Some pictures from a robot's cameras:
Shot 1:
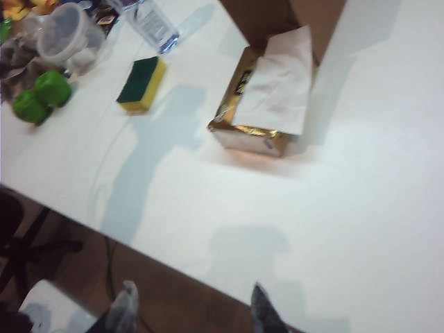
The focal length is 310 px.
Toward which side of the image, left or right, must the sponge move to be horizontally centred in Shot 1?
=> right
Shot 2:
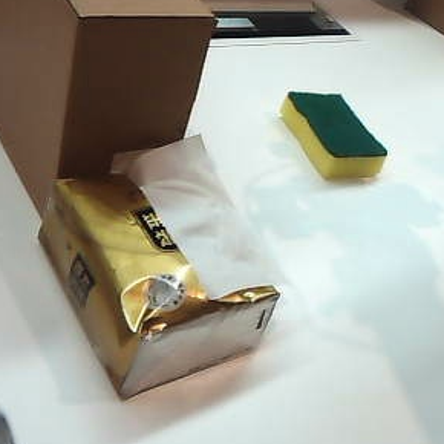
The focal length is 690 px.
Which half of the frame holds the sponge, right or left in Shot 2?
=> right
